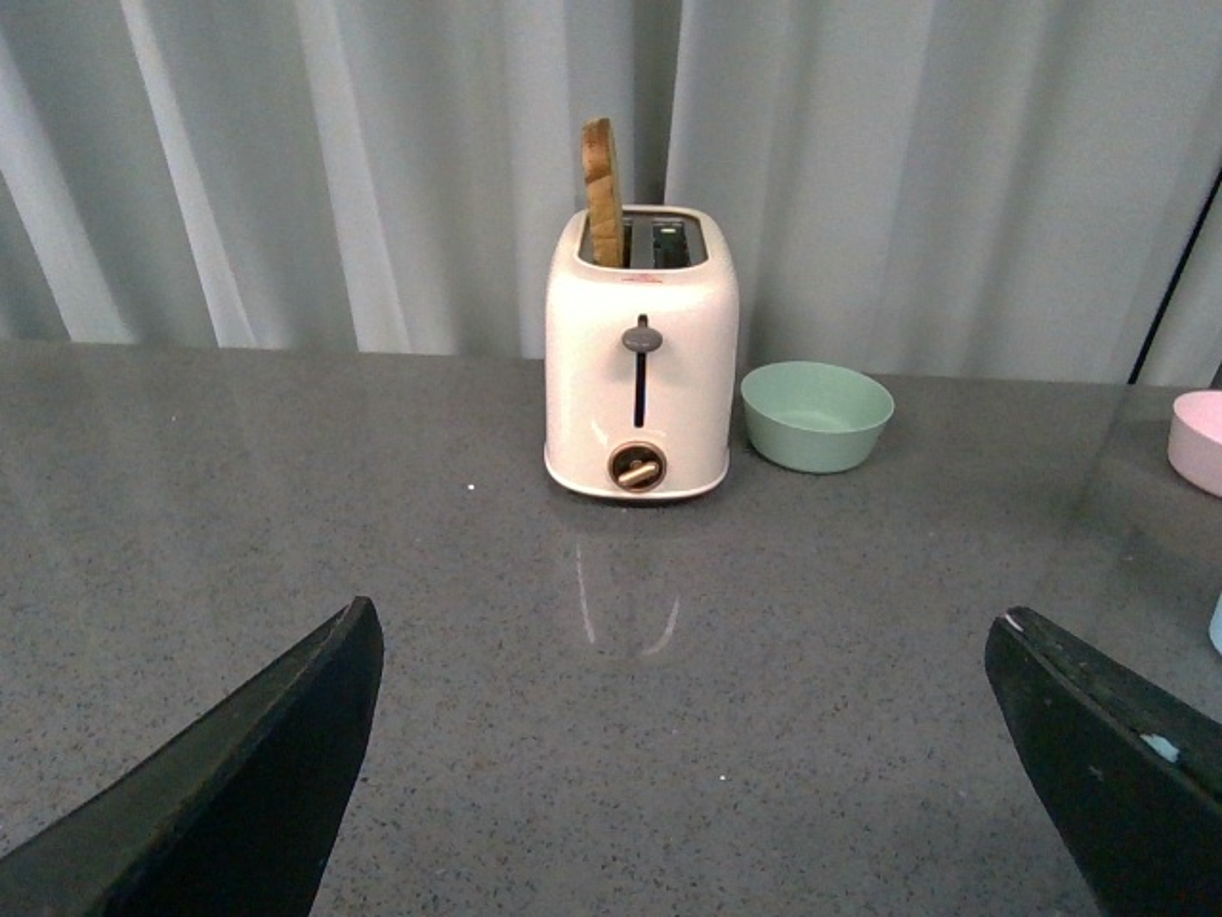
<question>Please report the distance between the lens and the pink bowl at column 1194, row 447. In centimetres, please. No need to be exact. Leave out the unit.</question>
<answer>57</answer>
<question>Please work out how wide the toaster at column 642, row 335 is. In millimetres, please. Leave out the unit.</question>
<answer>125</answer>
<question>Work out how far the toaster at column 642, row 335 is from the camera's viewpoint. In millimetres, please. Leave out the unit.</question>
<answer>453</answer>
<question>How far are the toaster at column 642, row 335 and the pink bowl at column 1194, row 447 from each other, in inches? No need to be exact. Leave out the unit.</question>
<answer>18</answer>
